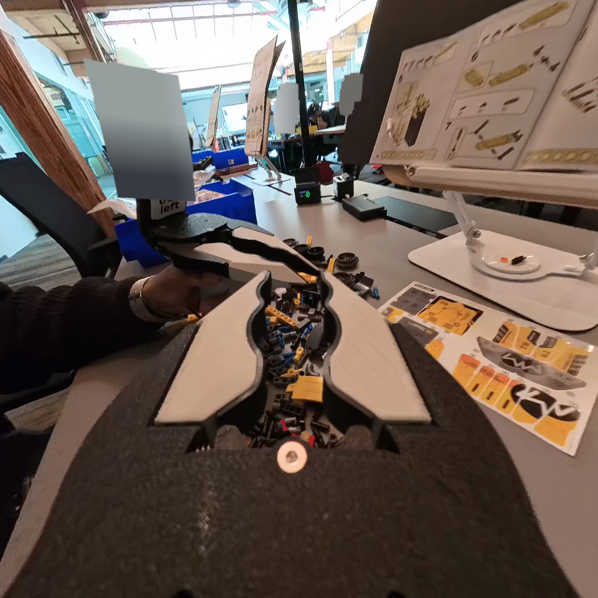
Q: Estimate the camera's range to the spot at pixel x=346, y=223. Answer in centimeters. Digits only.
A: 57.6
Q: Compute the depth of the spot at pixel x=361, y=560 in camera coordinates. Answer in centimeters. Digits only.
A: 4.0
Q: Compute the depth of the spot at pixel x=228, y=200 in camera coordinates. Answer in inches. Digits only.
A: 20.9
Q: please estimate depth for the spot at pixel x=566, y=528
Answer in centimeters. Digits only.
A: 14.4
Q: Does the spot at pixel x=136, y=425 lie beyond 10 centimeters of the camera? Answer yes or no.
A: No.
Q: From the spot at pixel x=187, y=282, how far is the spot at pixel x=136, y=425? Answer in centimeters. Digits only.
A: 20.8
